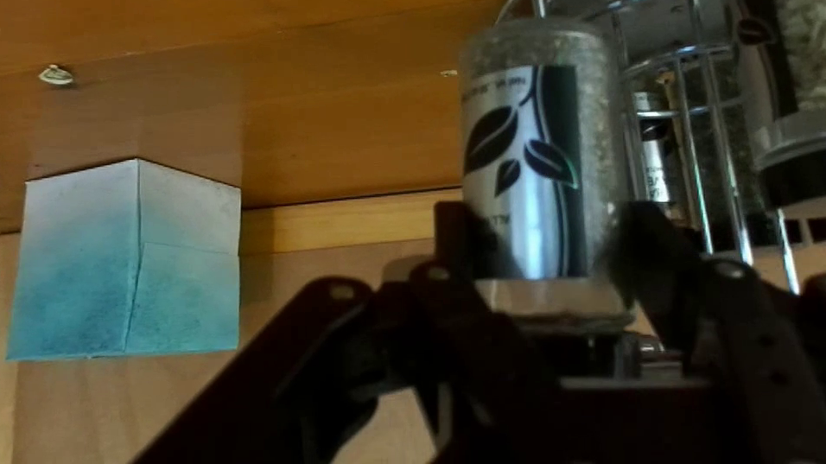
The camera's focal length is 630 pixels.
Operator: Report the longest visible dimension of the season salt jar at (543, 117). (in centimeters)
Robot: Looks like 7.2cm.
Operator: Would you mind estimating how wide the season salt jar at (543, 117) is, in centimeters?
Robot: Approximately 4.1cm.
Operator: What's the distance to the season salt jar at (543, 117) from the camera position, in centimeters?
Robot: The season salt jar at (543, 117) sits about 15.4cm away.
